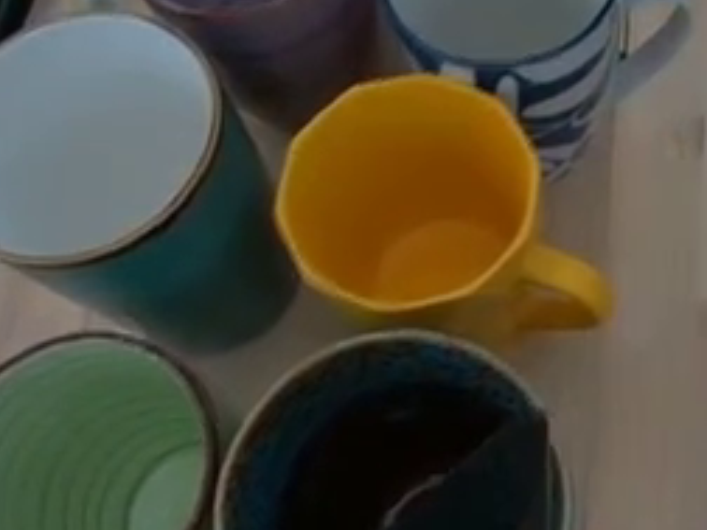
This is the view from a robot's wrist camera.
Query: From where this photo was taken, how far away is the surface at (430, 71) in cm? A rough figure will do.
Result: 34
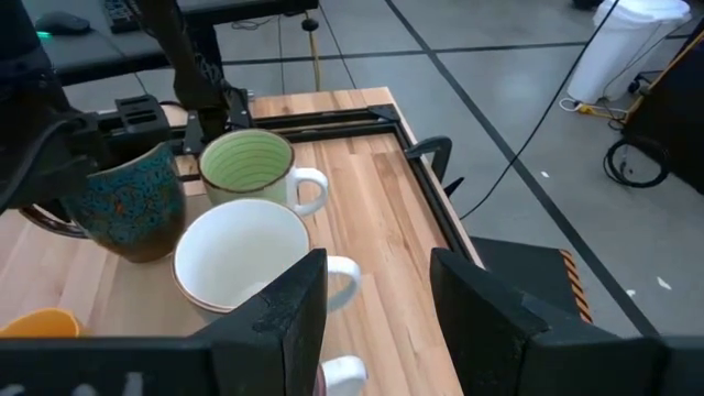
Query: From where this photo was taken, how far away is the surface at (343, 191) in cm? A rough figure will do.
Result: 65
